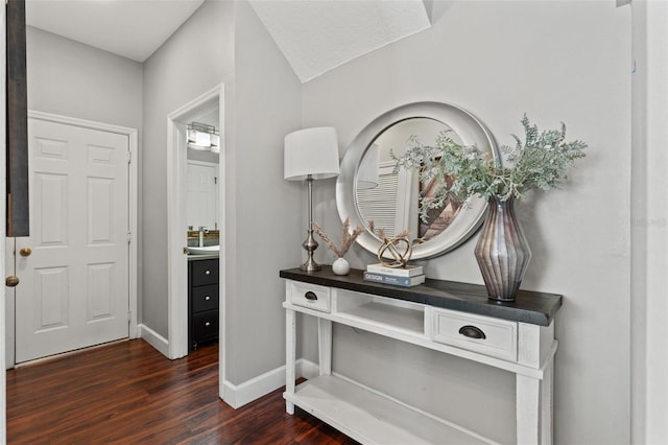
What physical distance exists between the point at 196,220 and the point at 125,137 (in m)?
1.20

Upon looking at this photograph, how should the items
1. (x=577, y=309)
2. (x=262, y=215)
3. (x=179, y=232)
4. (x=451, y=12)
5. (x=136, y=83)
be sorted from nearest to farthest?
(x=577, y=309), (x=451, y=12), (x=262, y=215), (x=179, y=232), (x=136, y=83)

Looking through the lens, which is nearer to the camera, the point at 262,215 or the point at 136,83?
the point at 262,215

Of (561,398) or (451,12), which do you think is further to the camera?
(451,12)

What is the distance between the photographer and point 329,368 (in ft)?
7.13

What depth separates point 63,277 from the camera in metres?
2.78

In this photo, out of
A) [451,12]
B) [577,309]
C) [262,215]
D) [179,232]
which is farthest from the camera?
[179,232]

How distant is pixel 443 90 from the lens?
1.68 meters

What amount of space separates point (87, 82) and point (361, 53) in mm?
2523

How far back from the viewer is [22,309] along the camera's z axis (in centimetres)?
259

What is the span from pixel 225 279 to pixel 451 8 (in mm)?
1987

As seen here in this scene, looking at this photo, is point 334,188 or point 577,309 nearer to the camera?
point 577,309

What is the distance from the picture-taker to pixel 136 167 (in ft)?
10.3

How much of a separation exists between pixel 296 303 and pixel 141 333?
216cm

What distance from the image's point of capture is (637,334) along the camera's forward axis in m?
0.44

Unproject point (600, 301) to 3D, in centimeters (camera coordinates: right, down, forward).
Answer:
(104, 31, 127)

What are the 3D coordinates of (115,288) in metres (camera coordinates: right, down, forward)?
(-2.05, 0.62, 3.05)

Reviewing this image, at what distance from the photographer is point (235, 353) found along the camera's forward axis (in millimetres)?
2031

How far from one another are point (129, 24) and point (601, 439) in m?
3.87

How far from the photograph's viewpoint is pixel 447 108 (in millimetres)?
1637

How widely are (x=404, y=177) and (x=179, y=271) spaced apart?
1.99 m

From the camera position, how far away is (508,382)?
4.81 ft

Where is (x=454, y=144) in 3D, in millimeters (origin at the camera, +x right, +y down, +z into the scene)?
(488, -315, 1320)
